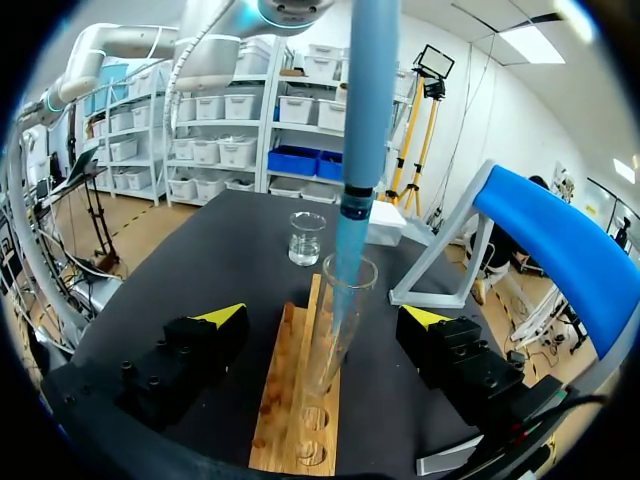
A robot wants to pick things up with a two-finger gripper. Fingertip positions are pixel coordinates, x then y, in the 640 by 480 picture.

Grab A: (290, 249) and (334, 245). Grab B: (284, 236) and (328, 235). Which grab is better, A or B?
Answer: B

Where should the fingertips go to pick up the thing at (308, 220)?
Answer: [[283, 231], [328, 238]]

